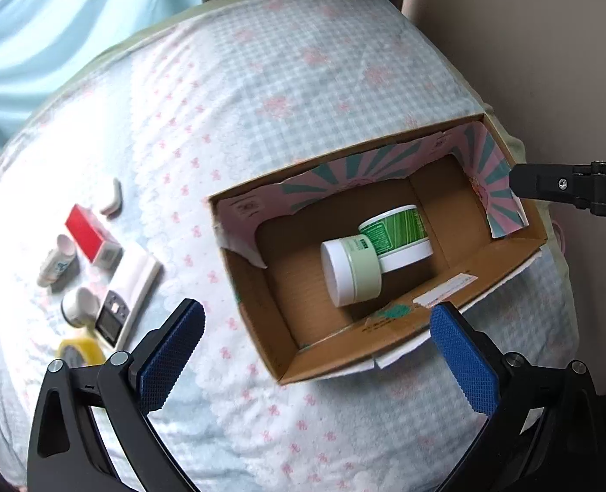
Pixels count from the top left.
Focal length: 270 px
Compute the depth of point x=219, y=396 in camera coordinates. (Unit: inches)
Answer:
Close to 11.4in.
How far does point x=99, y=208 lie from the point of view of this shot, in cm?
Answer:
Depth: 31.7cm.
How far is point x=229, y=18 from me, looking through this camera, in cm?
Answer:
Around 38.3cm.
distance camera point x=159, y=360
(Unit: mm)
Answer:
About 76mm.
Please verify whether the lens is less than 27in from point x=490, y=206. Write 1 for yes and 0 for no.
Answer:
1
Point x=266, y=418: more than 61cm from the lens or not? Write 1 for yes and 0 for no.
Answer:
0
